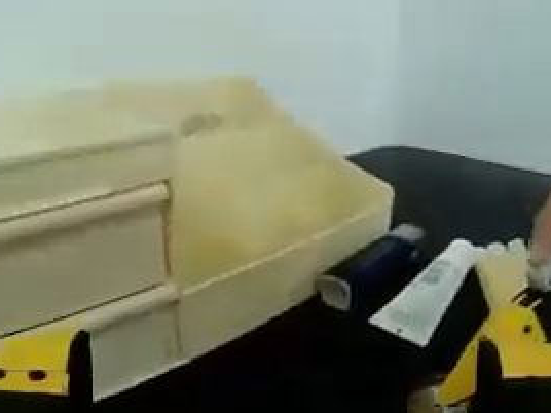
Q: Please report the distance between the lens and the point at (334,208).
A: 16.6in.
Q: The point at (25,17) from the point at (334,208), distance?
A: 13.0in.
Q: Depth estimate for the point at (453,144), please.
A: 28.4in.
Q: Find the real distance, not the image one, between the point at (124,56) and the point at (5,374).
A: 13.4in.
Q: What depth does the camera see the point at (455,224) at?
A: 19.8in.
